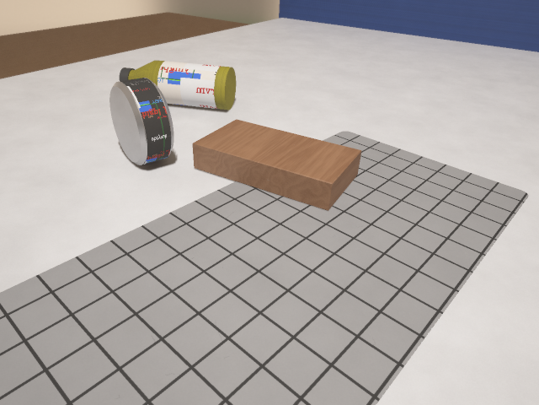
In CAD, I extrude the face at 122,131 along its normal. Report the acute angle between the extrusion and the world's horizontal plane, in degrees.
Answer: 0
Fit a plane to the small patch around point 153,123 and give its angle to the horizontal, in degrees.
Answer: 73
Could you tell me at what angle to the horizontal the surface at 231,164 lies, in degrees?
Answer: 90
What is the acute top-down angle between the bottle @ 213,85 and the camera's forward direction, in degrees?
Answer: 80
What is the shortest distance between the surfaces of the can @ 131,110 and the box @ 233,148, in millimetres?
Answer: 19
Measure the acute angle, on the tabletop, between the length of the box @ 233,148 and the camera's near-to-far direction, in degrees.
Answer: 62
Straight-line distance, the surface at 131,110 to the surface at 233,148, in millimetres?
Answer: 101
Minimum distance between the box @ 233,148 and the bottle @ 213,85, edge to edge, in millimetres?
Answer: 91
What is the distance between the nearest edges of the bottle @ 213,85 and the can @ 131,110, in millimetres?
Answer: 113
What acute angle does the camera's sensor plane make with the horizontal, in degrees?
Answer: 58
